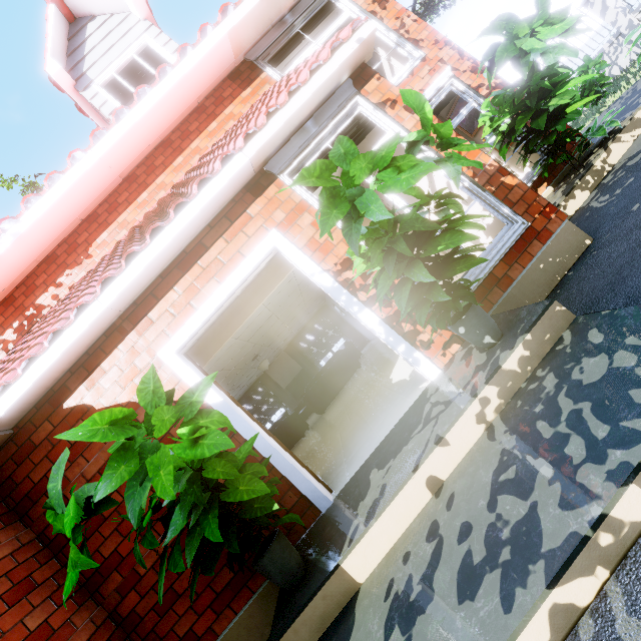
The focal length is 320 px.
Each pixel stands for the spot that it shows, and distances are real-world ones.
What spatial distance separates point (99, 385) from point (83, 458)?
0.71 m

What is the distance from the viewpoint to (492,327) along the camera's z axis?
97.9 inches

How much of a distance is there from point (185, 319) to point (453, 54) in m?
6.82

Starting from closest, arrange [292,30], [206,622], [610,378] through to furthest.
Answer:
[610,378], [206,622], [292,30]

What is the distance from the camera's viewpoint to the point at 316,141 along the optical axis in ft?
11.5

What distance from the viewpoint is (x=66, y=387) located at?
3.24 m

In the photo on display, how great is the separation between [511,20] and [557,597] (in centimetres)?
599

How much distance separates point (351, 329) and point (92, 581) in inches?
510

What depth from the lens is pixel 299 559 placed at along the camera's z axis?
2396 millimetres

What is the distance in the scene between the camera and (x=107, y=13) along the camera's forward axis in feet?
20.3

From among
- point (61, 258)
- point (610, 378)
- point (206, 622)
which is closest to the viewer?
point (610, 378)

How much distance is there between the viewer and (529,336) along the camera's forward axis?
2.24 meters

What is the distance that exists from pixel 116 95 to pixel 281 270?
4913mm

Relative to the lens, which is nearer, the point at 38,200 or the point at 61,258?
the point at 38,200

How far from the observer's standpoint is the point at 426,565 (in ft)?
5.60

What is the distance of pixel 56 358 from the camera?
2990mm

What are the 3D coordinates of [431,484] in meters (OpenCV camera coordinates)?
(0.74, 1.09, 2.13)

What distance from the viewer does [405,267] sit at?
2277 mm

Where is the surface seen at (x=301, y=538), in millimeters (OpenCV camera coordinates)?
(-173, 2035, 2994)

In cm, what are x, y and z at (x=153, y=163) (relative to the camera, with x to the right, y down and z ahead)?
(-302, -284, 581)

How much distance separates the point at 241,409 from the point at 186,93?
18.4 feet

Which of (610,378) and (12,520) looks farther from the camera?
(12,520)

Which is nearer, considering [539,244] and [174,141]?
[539,244]
